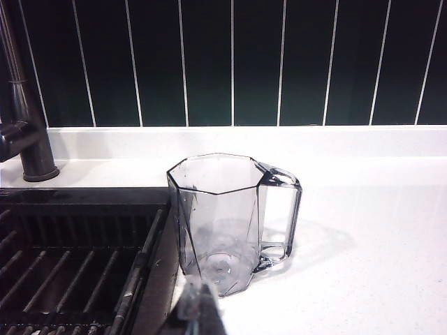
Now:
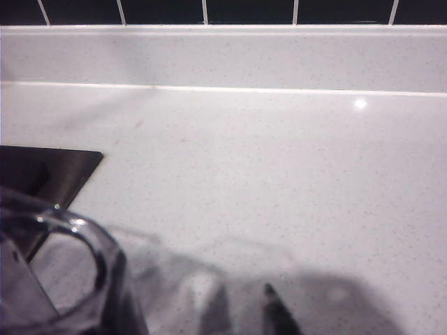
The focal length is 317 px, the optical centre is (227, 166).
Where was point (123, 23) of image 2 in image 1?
[187, 126]
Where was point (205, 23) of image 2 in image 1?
[232, 125]
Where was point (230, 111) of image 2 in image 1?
hidden
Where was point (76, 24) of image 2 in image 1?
[159, 126]
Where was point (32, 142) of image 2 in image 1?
[149, 186]
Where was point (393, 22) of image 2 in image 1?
[325, 124]
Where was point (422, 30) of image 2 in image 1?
[338, 128]
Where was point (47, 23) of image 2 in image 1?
[141, 125]
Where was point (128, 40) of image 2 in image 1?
[191, 134]
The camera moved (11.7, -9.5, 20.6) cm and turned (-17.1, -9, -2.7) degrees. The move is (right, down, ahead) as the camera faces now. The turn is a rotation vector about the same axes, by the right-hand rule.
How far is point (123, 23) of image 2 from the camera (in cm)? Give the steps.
Same point in image 1: (187, 126)
Lens distortion: small
Without the rotation = (187, 126) rotated by (17.1, 9, 2.7) degrees = (241, 23)
Parallax in x = 241 - 123 = 118 px
Pixels from centre = 241 - 227 = 14 px
Depth = (focal length * move right - pixels from centre * move ahead) / parallax = (317 * 11.7 - 14 * 20.6) / 118 = (3708.9 - 288.4) / 118 = 3420.5 / 118 = 29.0 cm
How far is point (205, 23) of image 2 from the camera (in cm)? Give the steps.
Same point in image 1: (232, 125)
Lens distortion: small
Without the rotation = (232, 125) rotated by (17.1, 9, 2.7) degrees = (290, 22)
Parallax in x = 290 - 205 = 85 px
Pixels from centre = 290 - 227 = 63 px
Depth = (focal length * move right - pixels from centre * move ahead) / parallax = (317 * 11.7 - 63 * 20.6) / 85 = (3708.9 - 1297.8) / 85 = 2411.1 / 85 = 28.4 cm
